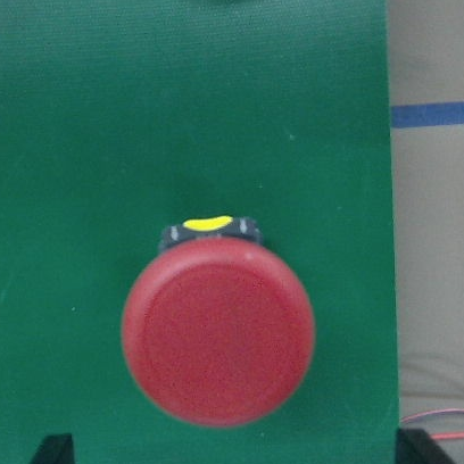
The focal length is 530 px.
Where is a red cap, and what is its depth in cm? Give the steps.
Position in the image: (220, 337)
Endpoints: (157, 257), (279, 406)
Size in the image = sqrt((279 - 157)**2 + (406 - 257)**2) = 193 px
Actual size ~ 5.4 cm
Distance from the camera = focal length * actual size / size in the image = 530 * 5.4 / 193 = 14.8 cm
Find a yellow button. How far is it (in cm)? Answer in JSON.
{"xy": [210, 223], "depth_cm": 16.8}
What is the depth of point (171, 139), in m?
0.167
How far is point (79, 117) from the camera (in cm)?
16.6
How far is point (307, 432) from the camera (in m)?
0.179
